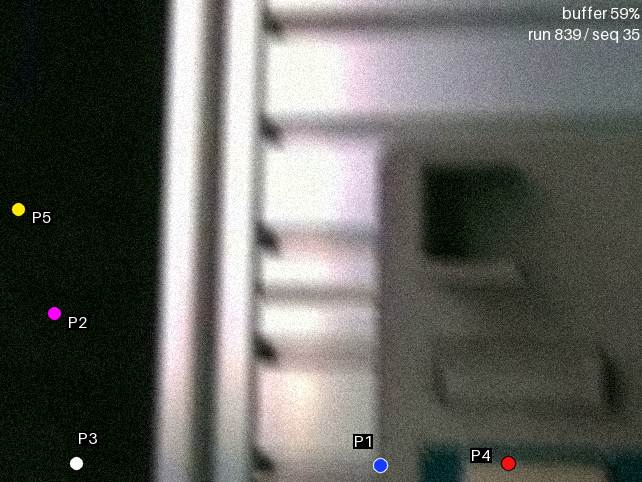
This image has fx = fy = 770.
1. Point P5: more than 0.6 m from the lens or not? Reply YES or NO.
YES.
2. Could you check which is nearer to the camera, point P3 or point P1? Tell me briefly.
Point P1 sits closer.
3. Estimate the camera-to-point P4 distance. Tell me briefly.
0.16 m, roughly.
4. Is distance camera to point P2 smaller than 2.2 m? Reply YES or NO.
YES.
